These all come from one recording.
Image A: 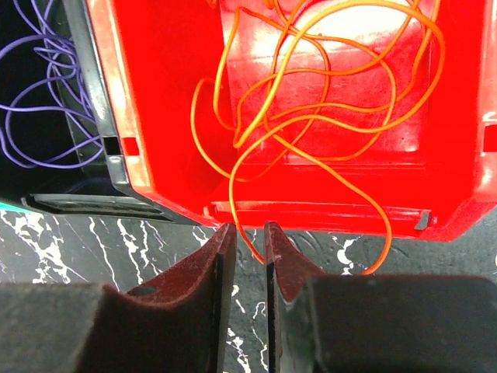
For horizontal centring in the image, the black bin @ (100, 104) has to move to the right.
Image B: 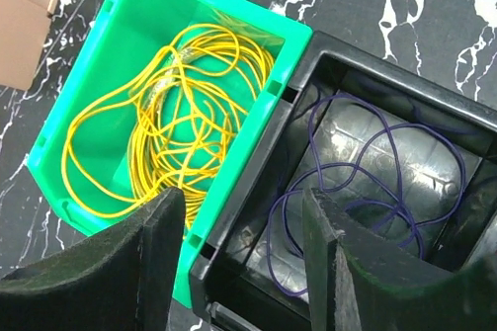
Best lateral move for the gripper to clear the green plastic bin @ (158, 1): right.
